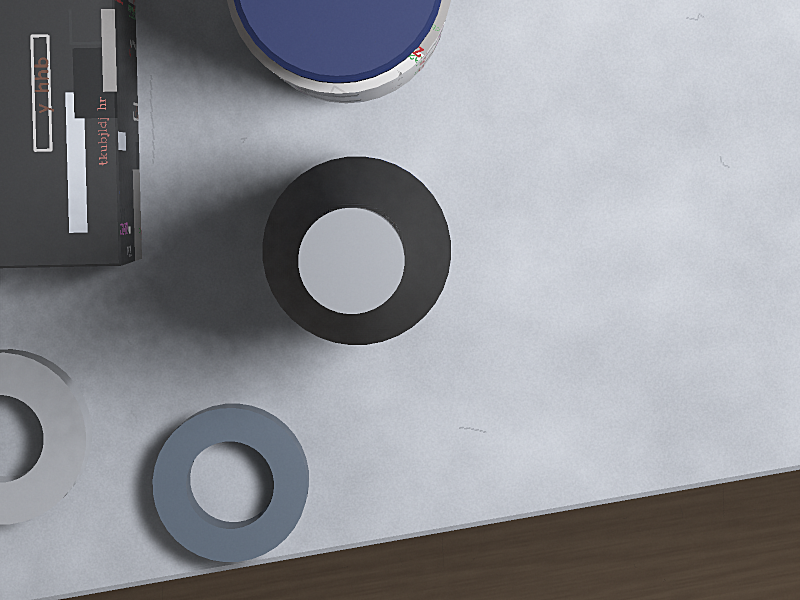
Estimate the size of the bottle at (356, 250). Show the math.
Real span ≈ 5.9 cm
Edges: (262, 250), (450, 250)
Apparent span = 450 - 262 = 188 px
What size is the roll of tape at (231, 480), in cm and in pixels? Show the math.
Real span ≈ 5.7 cm
Edges: (231, 404), (231, 561)
Apparent span = 561 - 404 = 157 px
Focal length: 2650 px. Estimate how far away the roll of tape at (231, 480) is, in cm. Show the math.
Distance from the camera = focal length · real span / apparent span = 2650 · 5.7 / 157 = 96.2 cm
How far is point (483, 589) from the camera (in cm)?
179.3
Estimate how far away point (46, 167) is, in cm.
90.4
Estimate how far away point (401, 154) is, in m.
0.978
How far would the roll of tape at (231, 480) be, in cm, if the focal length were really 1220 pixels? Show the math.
Distance from the camera = focal length · real span / apparent span = 1220 · 5.7 / 157 = 44.3 cm
